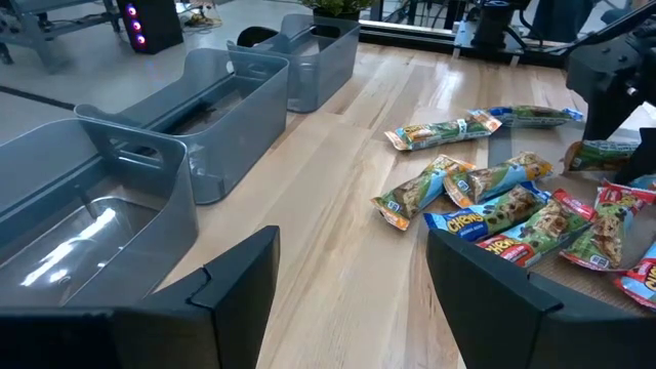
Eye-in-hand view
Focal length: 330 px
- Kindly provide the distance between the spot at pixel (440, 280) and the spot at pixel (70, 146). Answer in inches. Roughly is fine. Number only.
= 13
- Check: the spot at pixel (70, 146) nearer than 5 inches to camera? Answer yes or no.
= No
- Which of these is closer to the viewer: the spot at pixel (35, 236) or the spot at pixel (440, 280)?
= spot at pixel (440, 280)
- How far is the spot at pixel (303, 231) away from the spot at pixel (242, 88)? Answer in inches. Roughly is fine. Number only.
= 11
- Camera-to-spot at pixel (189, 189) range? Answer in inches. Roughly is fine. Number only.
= 10
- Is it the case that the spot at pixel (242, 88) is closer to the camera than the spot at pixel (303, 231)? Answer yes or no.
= No
